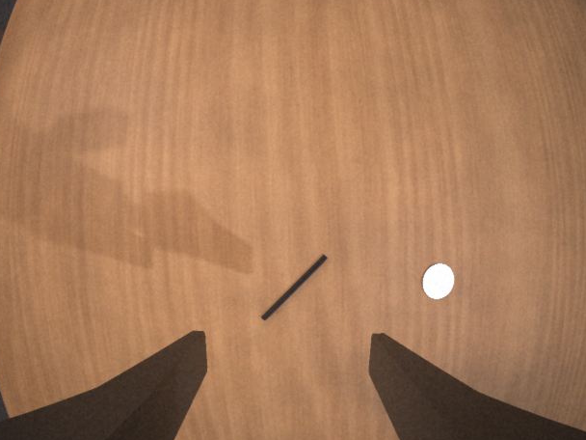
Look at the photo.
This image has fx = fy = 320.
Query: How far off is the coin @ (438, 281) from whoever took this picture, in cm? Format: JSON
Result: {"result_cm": 21.1}
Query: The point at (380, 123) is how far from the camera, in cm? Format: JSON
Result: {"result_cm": 21.5}
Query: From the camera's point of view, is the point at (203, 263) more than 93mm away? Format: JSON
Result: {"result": true}
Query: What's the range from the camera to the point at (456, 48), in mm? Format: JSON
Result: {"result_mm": 217}
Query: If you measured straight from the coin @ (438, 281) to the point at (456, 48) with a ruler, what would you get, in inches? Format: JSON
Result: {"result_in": 7.5}
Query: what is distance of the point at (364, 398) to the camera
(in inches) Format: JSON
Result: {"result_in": 8.3}
